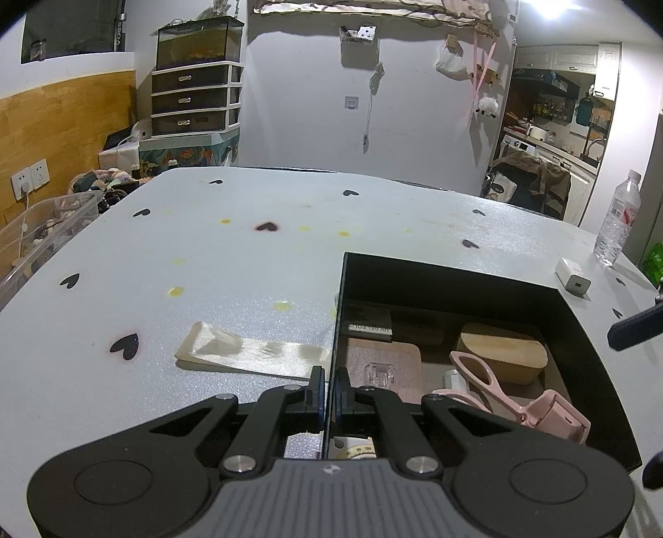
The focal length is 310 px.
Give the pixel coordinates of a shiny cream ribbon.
(253, 352)
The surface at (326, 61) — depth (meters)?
0.974m
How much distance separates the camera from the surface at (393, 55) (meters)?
0.935m
